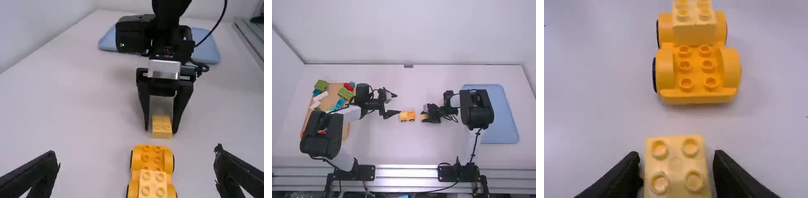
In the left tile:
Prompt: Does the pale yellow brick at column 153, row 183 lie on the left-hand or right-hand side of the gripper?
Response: right

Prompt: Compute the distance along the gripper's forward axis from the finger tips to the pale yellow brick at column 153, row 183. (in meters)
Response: 0.053

